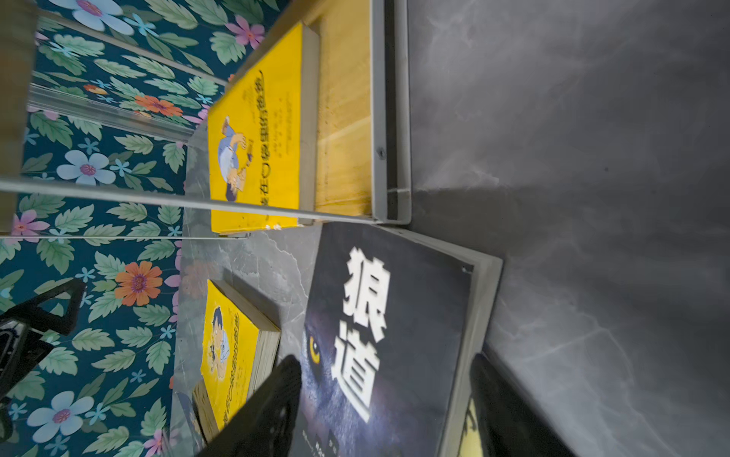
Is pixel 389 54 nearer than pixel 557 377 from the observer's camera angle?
No

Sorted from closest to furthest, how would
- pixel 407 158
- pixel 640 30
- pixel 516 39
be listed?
pixel 640 30 → pixel 516 39 → pixel 407 158

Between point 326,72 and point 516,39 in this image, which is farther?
point 326,72

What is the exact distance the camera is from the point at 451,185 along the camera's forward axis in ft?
0.516

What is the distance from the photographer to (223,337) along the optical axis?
14.01 inches

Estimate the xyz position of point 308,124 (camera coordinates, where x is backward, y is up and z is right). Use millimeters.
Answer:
(-189, 67, -54)

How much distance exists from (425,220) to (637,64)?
11.6 centimetres

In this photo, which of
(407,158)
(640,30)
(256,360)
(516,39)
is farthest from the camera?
(256,360)

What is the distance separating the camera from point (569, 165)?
0.119 metres

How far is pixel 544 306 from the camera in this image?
0.121m

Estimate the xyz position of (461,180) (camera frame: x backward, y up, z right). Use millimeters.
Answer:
(-154, 22, 48)

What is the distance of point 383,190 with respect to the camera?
157 millimetres

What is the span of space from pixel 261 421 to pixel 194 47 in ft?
1.840

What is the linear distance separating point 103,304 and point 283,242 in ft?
2.156

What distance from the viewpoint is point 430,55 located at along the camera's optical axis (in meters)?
0.175

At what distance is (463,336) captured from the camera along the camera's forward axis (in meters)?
0.111

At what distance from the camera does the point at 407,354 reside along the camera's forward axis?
13.7 cm

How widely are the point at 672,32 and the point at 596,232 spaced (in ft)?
0.254

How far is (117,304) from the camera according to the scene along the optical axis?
0.631 metres

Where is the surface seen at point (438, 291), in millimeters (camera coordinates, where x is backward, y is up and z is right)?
(-119, -31, 27)

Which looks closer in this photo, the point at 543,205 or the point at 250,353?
the point at 543,205

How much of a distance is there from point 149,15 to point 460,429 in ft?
1.932

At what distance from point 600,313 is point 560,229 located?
3.6 centimetres
